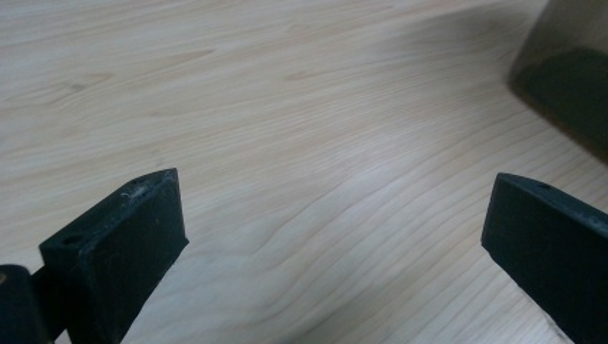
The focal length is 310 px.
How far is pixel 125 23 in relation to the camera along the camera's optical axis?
0.250 metres

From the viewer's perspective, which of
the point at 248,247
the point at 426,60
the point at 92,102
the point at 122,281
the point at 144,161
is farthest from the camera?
the point at 426,60

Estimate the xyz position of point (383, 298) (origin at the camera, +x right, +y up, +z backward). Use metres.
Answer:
(0.035, -0.055, -0.136)

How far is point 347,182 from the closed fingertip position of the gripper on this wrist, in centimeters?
5.9

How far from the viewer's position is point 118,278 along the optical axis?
63 mm

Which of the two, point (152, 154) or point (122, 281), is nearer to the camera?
point (122, 281)

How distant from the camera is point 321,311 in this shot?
131mm

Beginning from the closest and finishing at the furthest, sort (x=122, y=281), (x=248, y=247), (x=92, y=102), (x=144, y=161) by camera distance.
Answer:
(x=122, y=281)
(x=248, y=247)
(x=144, y=161)
(x=92, y=102)

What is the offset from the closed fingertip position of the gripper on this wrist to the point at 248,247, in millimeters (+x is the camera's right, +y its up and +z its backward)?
(-35, -28, -32)

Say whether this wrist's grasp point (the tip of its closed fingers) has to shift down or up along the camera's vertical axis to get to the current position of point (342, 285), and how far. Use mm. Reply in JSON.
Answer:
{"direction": "down", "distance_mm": 43}

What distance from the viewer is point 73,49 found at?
0.226 metres

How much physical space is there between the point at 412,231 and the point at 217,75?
16.4 cm

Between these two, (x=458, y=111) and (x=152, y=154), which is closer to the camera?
(x=152, y=154)

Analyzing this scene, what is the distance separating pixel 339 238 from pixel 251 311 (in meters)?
0.052

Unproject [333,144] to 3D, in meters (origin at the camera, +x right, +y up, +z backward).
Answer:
(0.017, 0.017, -0.186)

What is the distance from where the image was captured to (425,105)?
21.2cm

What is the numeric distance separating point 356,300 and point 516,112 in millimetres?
176

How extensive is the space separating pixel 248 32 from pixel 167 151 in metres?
0.131

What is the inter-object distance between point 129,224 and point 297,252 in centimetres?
9.0

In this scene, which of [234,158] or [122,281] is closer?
[122,281]

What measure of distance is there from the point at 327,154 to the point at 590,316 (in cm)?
13.3

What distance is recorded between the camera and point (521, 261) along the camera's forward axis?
0.255ft

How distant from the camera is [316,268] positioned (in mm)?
142

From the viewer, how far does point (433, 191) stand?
0.559ft

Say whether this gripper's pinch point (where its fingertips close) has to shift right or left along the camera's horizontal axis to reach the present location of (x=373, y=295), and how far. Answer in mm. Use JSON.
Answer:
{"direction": "right", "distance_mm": 21}

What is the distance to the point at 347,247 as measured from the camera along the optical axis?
149mm

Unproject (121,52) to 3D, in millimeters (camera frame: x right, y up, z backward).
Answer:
(-135, 88, -227)
